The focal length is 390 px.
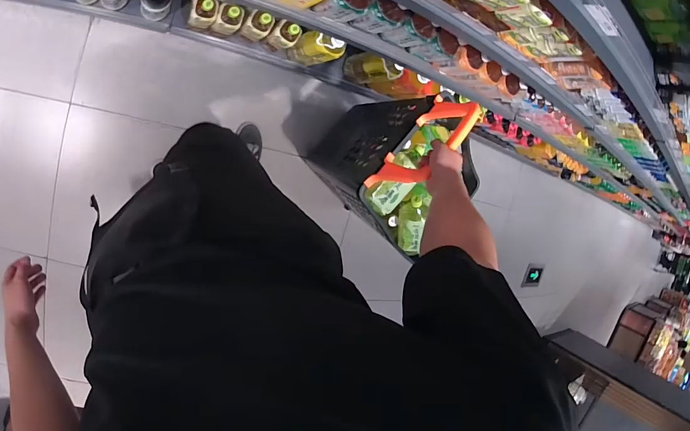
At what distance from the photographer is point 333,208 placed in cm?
179.7

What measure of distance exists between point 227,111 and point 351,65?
0.496m

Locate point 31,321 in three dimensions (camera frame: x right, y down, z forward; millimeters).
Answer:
(-475, 192, 442)

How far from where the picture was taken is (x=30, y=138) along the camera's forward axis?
1.008 m

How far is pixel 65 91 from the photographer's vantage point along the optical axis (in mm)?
1014

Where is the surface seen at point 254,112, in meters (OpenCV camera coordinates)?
(-0.335, -0.386, 1.370)

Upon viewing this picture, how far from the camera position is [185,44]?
1.143 meters

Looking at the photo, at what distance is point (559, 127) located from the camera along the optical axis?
4.454 ft

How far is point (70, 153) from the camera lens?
108.2 centimetres

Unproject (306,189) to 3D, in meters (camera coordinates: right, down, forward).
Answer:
(-0.183, -0.125, 1.839)

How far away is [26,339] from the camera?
1.343 ft

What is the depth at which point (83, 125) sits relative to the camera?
107.7cm

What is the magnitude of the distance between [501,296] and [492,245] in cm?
13.1

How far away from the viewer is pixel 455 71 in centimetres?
104.9
